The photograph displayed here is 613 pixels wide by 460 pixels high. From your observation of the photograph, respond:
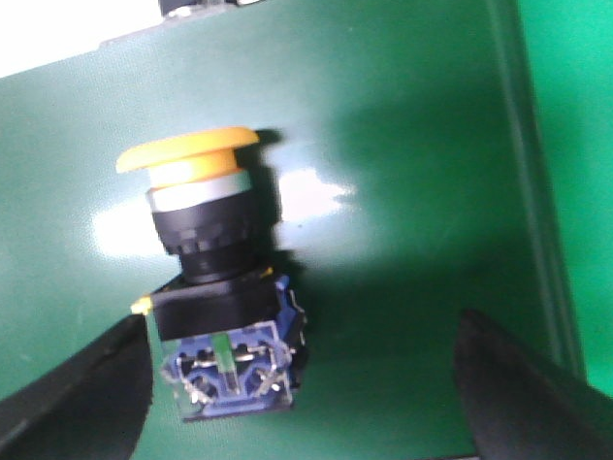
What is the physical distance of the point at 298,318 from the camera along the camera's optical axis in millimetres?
142

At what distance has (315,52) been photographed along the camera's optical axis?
146mm

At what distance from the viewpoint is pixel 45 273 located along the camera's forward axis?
16.9cm

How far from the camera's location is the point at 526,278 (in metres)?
0.15

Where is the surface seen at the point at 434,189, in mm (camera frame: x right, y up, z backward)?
(39, 12, -147)

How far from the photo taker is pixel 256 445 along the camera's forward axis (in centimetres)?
16.7

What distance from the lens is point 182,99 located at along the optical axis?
0.15 metres

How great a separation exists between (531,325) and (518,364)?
0.07m

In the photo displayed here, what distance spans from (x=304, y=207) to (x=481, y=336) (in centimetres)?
7.1

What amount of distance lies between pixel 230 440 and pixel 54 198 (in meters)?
0.10

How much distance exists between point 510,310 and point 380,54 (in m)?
0.09

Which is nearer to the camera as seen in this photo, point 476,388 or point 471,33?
point 476,388

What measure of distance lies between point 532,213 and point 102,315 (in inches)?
5.71

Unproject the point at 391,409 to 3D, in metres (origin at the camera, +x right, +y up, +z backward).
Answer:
(0.028, -0.058, -0.158)

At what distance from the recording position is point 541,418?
79mm

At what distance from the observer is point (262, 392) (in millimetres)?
123

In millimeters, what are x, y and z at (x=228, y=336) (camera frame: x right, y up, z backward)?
(-20, -28, -125)

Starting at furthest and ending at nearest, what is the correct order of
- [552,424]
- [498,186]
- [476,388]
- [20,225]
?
1. [20,225]
2. [498,186]
3. [476,388]
4. [552,424]

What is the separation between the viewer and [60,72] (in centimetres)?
15.9

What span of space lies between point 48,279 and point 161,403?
59 mm

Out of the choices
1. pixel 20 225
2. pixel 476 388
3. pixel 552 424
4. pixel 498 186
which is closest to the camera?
pixel 552 424

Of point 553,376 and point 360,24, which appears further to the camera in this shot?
point 360,24

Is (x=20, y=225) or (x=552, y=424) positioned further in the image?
(x=20, y=225)
